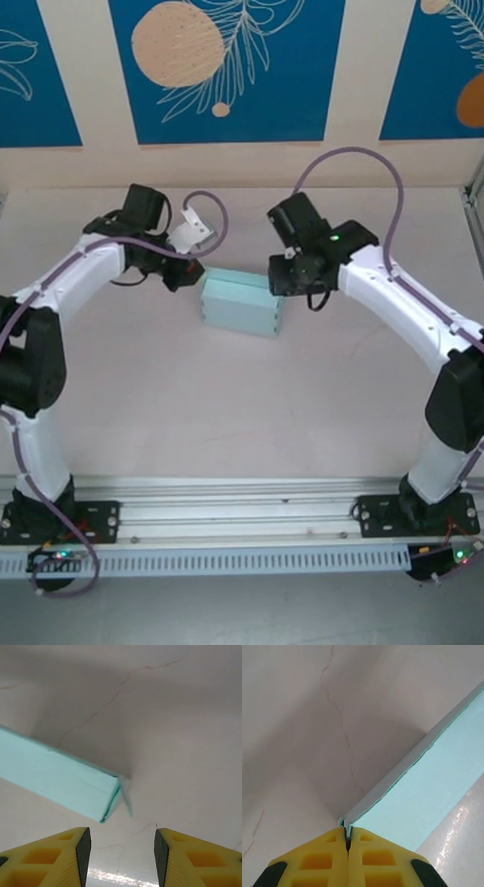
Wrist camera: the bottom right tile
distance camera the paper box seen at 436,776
119 millimeters

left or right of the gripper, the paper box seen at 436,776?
right

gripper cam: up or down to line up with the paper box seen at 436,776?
up

